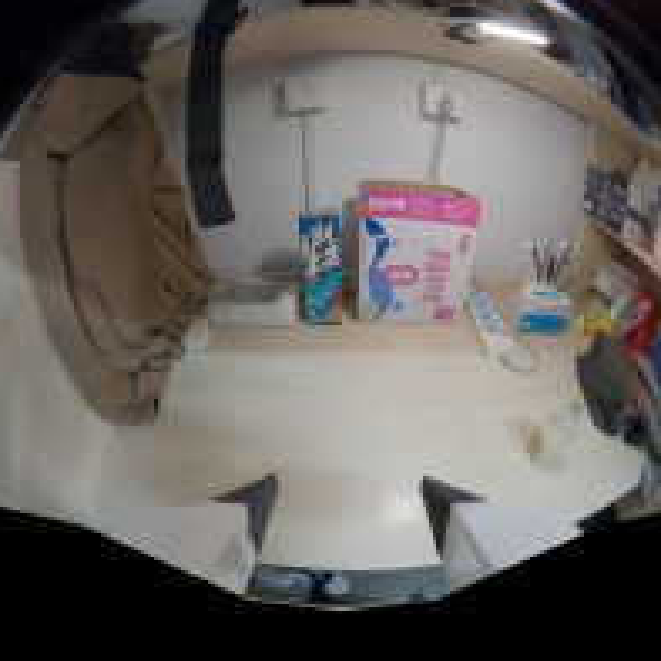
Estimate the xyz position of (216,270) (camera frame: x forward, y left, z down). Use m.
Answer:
(0.754, 0.314, -0.169)

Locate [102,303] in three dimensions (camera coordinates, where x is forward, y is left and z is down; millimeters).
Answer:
(327, 332, -45)

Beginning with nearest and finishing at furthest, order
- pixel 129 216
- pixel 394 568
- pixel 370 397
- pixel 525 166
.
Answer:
pixel 394 568
pixel 129 216
pixel 370 397
pixel 525 166

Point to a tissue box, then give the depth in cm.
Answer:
(545, 307), 52.4 cm

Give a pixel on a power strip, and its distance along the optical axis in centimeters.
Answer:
(491,323), 55.2 centimeters

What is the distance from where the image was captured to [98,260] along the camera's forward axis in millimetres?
294

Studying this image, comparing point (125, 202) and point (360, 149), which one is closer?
point (125, 202)

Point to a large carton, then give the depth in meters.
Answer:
(417, 249), 0.507 meters

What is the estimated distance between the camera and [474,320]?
1.890 ft

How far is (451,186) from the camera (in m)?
0.572

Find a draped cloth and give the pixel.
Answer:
(115, 239)

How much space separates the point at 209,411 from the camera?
1.462ft

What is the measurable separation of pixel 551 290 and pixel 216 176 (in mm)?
696

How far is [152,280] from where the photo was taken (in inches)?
16.17

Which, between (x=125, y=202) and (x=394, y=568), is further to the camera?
(x=125, y=202)

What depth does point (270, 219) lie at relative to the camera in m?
0.667

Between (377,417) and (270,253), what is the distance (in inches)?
19.49

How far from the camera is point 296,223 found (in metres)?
0.670

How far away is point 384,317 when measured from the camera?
0.603 meters

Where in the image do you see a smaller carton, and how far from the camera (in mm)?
[320,270], 540 mm

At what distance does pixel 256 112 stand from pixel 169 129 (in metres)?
0.244

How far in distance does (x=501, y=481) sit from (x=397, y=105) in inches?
28.68
